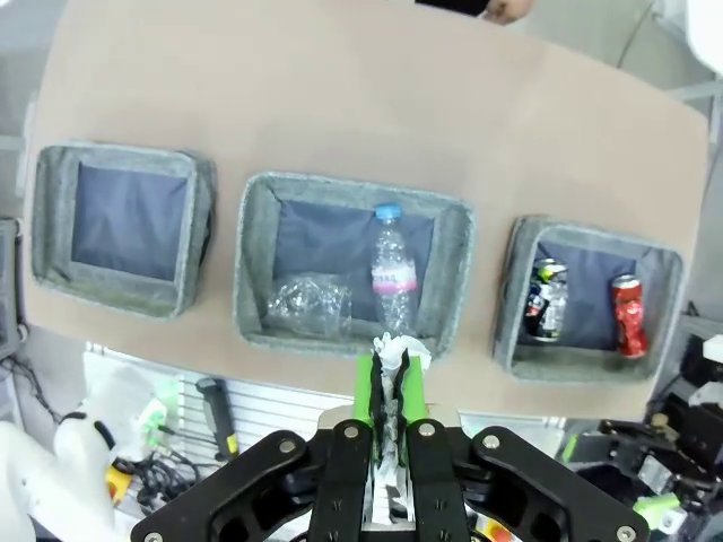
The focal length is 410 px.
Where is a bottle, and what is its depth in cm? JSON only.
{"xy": [392, 262], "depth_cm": 52.5}
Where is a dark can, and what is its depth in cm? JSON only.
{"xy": [546, 298], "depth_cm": 54.9}
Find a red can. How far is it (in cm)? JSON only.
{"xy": [626, 287], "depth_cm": 54.6}
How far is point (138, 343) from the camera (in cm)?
58.6
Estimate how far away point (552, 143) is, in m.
0.545
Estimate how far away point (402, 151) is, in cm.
54.3
